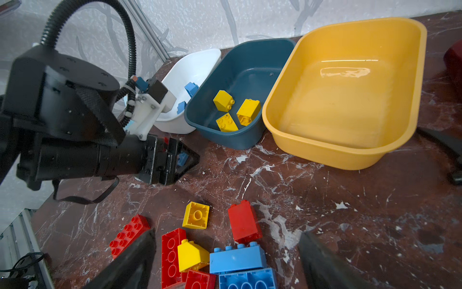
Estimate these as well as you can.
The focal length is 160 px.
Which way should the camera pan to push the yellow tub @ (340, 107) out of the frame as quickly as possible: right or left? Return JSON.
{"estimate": "left"}
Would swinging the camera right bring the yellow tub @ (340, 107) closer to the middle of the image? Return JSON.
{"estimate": "yes"}
